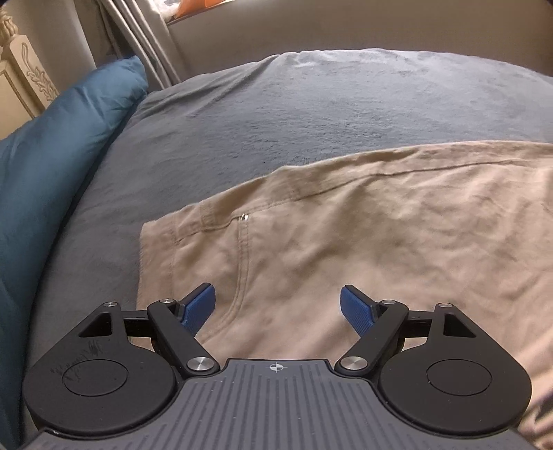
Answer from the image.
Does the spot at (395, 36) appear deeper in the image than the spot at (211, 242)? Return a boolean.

true

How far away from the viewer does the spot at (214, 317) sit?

177mm

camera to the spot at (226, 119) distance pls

339mm

